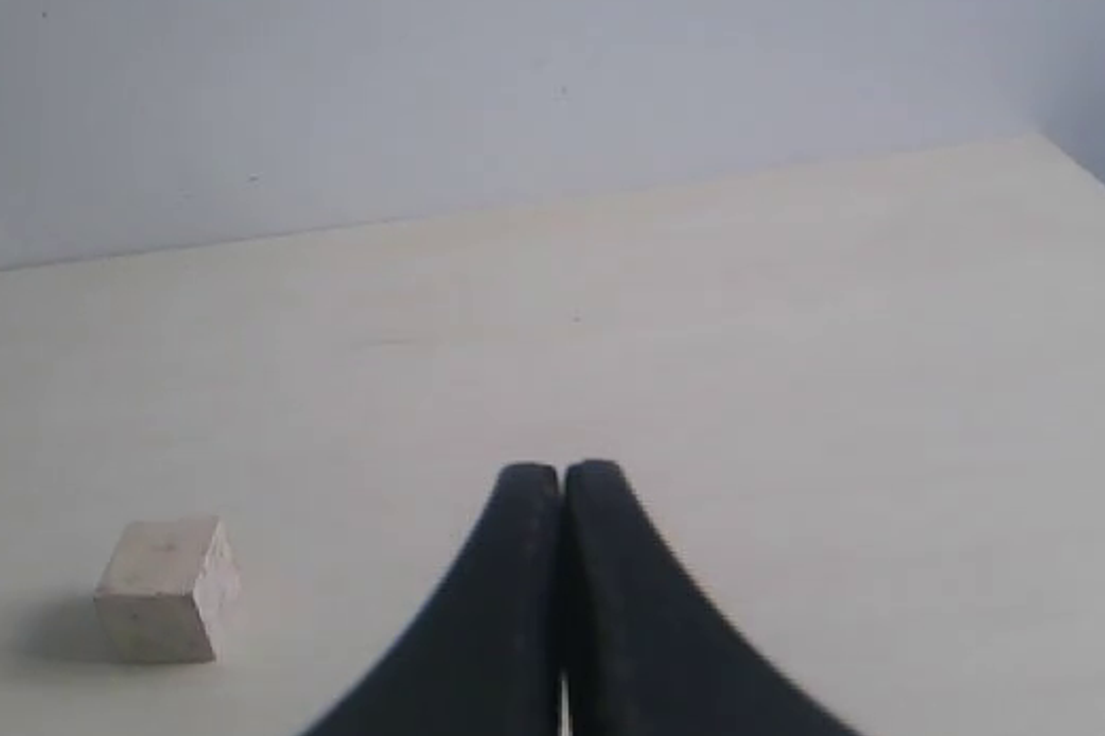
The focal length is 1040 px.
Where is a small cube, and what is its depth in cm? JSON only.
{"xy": [166, 588], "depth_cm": 40.0}
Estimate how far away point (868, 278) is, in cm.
60.1
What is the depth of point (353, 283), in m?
0.639
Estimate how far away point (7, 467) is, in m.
0.521
